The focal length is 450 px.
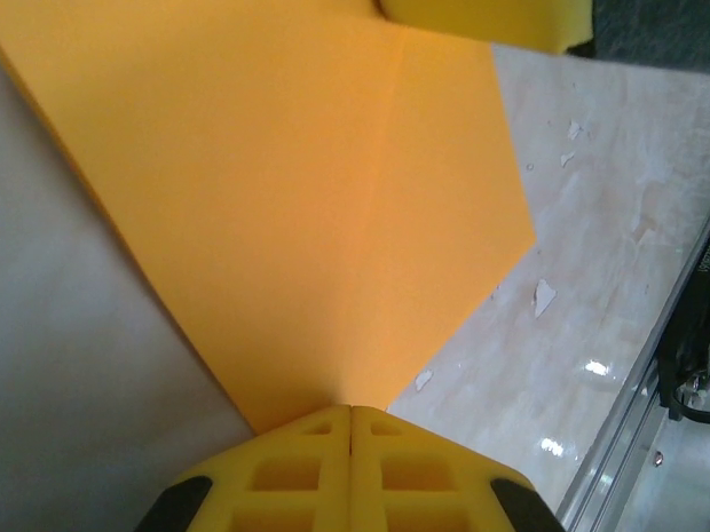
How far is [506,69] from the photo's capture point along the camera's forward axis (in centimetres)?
11.9

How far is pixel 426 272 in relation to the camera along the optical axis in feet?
0.349

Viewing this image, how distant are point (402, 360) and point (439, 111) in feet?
0.190

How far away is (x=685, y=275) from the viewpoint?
289 mm

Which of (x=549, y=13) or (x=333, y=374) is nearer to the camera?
(x=549, y=13)

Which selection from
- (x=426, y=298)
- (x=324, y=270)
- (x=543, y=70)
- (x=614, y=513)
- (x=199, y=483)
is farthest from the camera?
(x=614, y=513)

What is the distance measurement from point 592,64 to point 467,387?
0.118 m

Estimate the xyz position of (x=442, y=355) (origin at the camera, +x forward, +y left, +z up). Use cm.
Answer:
(11.7, -2.3, -2.3)

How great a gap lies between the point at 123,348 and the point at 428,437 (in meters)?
0.051

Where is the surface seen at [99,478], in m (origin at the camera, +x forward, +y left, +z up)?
(0.064, 0.037, -0.031)

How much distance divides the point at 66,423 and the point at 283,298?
0.122 feet

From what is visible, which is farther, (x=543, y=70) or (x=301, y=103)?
(x=543, y=70)

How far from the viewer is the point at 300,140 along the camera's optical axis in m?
0.079

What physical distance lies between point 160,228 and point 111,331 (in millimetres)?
16

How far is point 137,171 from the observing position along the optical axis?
61mm

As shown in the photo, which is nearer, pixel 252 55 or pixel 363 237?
pixel 252 55

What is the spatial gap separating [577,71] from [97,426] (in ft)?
0.537

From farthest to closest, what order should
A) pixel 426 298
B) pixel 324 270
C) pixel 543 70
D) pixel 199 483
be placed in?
1. pixel 543 70
2. pixel 426 298
3. pixel 324 270
4. pixel 199 483

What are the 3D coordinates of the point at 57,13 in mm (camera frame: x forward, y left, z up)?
(53, 36, 31)

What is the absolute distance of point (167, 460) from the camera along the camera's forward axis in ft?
0.231

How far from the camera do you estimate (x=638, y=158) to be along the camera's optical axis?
19.8cm

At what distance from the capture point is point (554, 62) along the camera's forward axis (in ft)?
0.449

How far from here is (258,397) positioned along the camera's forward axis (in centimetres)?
8.0
